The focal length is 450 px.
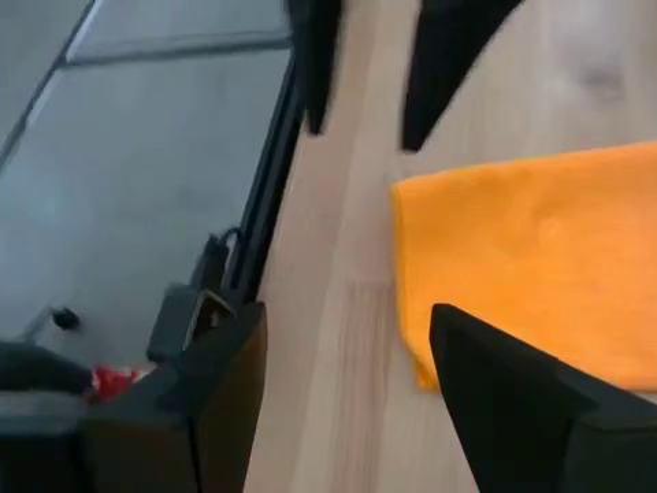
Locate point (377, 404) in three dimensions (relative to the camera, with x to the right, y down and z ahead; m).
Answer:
(0.028, 0.091, 0.256)

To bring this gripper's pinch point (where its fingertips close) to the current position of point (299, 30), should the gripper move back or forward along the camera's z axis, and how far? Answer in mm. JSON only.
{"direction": "forward", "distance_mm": 39}

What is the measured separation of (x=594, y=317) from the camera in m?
0.249

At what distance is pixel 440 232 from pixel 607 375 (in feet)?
0.394

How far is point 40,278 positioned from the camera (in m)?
1.430

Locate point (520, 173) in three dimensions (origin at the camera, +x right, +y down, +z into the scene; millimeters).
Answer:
(125, -48, 292)

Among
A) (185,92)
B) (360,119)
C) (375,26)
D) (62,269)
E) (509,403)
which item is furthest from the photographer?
(185,92)

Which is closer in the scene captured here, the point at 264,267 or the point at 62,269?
the point at 264,267

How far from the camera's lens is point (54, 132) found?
1793mm

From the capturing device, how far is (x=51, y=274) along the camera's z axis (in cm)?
142.5

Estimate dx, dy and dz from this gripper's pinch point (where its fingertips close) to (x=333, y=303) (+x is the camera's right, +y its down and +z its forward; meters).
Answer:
(-0.005, 0.018, 0.182)

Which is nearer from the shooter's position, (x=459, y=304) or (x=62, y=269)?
(x=459, y=304)

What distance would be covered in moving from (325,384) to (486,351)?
0.201 metres

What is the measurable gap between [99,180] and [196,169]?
0.400m

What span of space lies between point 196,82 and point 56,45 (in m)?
0.952

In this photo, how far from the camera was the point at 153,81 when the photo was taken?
178.6 cm

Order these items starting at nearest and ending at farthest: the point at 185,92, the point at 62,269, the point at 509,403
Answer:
the point at 509,403, the point at 62,269, the point at 185,92

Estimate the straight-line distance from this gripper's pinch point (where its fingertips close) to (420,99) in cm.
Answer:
9.5

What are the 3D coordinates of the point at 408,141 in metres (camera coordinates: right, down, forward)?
(0.031, -0.041, 0.177)

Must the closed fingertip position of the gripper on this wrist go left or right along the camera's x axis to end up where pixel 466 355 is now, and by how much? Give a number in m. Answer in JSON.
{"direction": "right", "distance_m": 0.019}

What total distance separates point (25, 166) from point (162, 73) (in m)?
0.663

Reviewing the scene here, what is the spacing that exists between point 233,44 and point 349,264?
5.739ft

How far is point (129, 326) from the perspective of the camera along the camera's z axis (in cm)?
125.1

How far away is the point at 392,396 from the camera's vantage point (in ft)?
0.838

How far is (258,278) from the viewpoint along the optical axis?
0.313 metres

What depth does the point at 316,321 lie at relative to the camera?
0.289m

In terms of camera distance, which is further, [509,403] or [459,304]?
[459,304]
